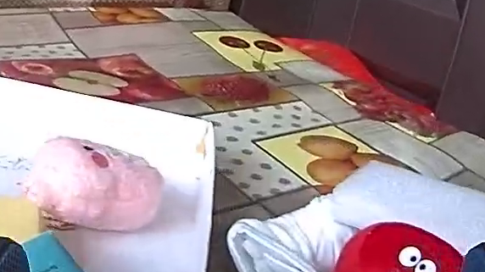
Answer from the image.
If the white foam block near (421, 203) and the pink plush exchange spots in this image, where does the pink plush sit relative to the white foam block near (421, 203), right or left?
Right

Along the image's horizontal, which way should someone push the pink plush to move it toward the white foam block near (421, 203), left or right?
Right

